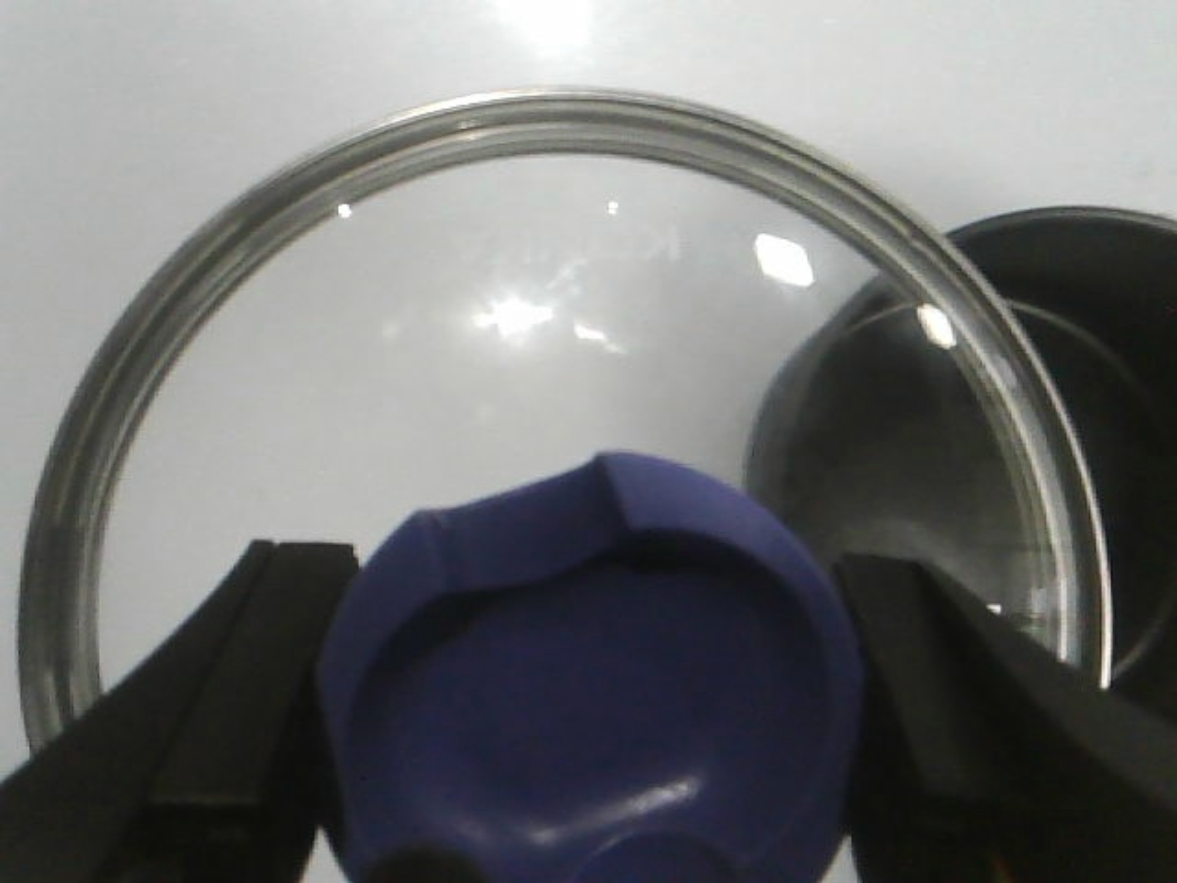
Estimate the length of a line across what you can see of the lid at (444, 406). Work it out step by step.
Actual size: about 16.8 cm
Opposite edges: (59, 431), (1037, 368)
Size in pixels = sqrt((1037 - 59)^2 + (431 - 368)^2) = 980 px
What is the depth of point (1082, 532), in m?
0.16
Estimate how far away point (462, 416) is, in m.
0.33
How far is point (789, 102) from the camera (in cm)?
33.2
